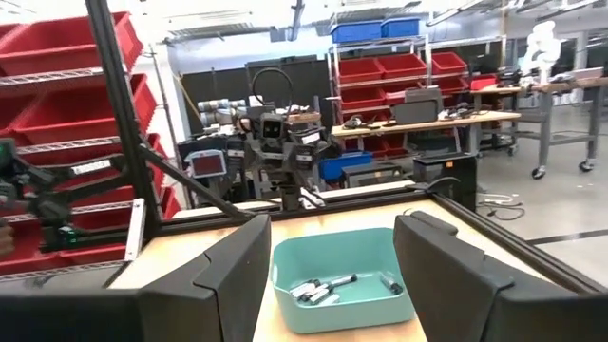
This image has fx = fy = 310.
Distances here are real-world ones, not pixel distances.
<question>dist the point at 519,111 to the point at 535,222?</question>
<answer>Estimated: 159 centimetres.</answer>
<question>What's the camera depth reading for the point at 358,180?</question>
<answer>It's about 247 centimetres away.</answer>
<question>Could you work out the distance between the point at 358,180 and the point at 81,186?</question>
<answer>That's roughly 197 centimetres.</answer>
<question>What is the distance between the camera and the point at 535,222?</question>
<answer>Maybe 234 centimetres.</answer>
